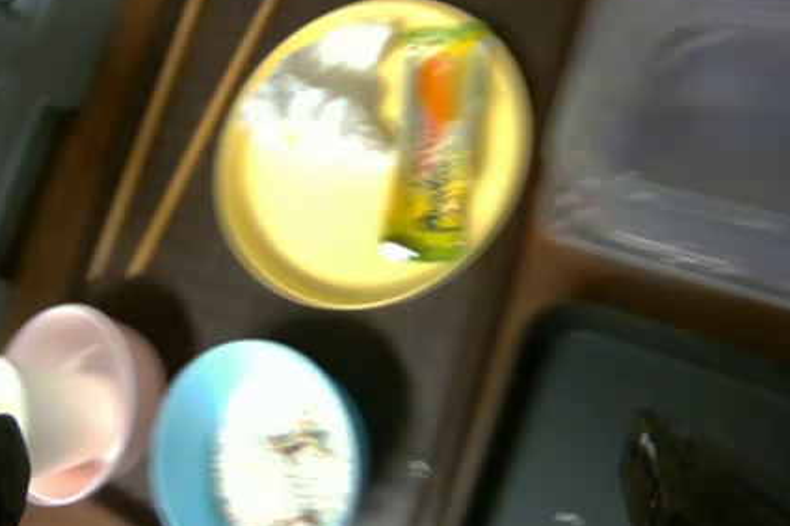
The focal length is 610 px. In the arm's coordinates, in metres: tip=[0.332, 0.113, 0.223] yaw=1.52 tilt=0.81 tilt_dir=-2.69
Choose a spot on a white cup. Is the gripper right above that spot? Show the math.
White cup: at (60, 402)
Going straight down, the gripper lands at: (528, 425)
Error right in the picture ≈ -0.277 m
Error up in the picture ≈ 0.010 m
Picture right, in the arm's axes = (cos(yaw), sin(yaw)) = (cos(1.52), sin(1.52)) = (0.051, 0.999)
Picture up, in the arm's axes = (-sin(yaw), cos(yaw)) = (-0.999, 0.051)
Move = error right × picture right + error up × picture up = -0.277 × (0.051, 0.999) + 0.010 × (-0.999, 0.051) = (-0.024, -0.276) m
Target = tip + move = (0.332, 0.113) + (-0.024, -0.276) = (0.308, -0.163) m
Length of the move = √((-0.024)² + (-0.276)²) = 0.277 m
Lined up (within 0.02 m)? 0.277 ≥ 0.02, so no
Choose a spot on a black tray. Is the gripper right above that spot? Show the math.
Black tray: at (402, 352)
Going straight down, the gripper lands at: (528, 425)
Error right in the picture ≈ -0.062 m
Error up in the picture ≈ 0.037 m
Picture right, in the arm's axes = (cos(yaw), sin(yaw)) = (cos(1.52), sin(1.52)) = (0.051, 0.999)
Picture up, in the arm's axes = (-sin(yaw), cos(yaw)) = (-0.999, 0.051)
Move = error right × picture right + error up × picture up = -0.062 × (0.051, 0.999) + 0.037 × (-0.999, 0.051) = (-0.040, -0.060) m
Target = tip + move = (0.332, 0.113) + (-0.040, -0.060) = (0.292, 0.053) m
Length of the move = √((-0.040)² + (-0.060)²) = 0.072 m
Lined up (within 0.02 m)? 0.072 ≥ 0.02, so no
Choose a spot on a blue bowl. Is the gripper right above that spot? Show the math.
Blue bowl: at (263, 359)
Going straight down, the gripper lands at: (528, 425)
Error right in the picture ≈ -0.129 m
Error up in the picture ≈ 0.033 m
Picture right, in the arm's axes = (cos(yaw), sin(yaw)) = (cos(1.52), sin(1.52)) = (0.051, 0.999)
Picture up, in the arm's axes = (-sin(yaw), cos(yaw)) = (-0.999, 0.051)
Move = error right × picture right + error up × picture up = -0.129 × (0.051, 0.999) + 0.033 × (-0.999, 0.051) = (-0.040, -0.127) m
Target = tip + move = (0.332, 0.113) + (-0.040, -0.127) = (0.292, -0.014) m
Length of the move = √((-0.040)² + (-0.127)²) = 0.133 m
Lined up (within 0.02 m)? 0.133 ≥ 0.02, so no
